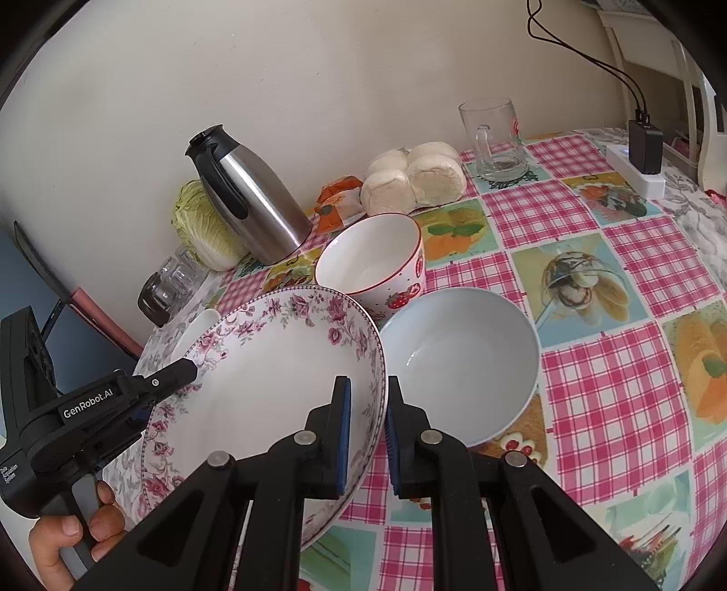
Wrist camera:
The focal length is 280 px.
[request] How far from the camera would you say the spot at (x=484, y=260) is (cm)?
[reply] 26.9
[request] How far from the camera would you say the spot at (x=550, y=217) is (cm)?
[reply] 25.2
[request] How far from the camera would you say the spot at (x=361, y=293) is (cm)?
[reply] 23.1
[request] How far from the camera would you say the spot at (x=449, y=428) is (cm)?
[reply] 16.7
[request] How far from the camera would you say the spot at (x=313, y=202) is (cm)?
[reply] 60.2
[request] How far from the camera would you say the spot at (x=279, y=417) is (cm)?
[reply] 15.9
